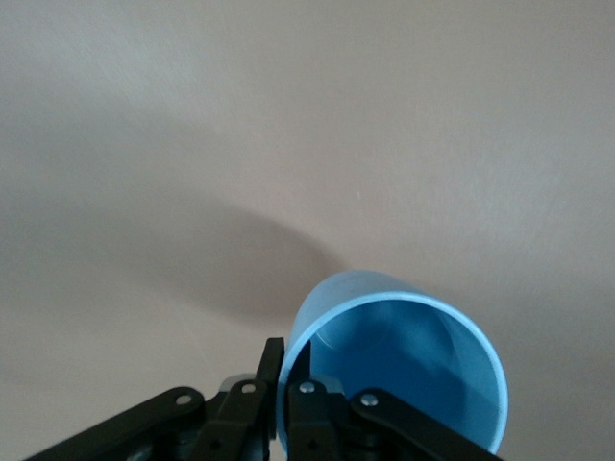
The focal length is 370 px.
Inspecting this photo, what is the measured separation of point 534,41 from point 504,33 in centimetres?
2.0

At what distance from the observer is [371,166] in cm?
24.7

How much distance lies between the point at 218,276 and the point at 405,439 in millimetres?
189

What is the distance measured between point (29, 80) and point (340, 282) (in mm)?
240

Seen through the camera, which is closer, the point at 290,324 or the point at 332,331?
the point at 332,331

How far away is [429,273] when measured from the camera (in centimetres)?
25.9

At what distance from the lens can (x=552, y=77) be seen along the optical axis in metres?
0.237

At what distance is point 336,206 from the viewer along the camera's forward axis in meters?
0.252

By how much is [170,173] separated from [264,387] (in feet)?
0.576

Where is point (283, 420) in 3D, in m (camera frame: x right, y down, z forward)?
(-0.009, 0.061, 0.121)

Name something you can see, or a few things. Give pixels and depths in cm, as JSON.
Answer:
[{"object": "blue cup", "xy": [404, 370], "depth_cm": 19.4}]

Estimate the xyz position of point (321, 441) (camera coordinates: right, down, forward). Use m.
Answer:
(0.003, 0.050, 0.089)

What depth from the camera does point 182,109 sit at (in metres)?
0.242

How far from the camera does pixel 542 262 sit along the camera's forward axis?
0.846 feet

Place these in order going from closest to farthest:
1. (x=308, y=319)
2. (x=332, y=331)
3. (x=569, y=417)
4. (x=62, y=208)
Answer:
(x=308, y=319)
(x=332, y=331)
(x=62, y=208)
(x=569, y=417)

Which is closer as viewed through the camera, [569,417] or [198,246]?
[198,246]

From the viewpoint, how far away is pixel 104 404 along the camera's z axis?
10.92 inches

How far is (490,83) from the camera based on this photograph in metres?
0.238
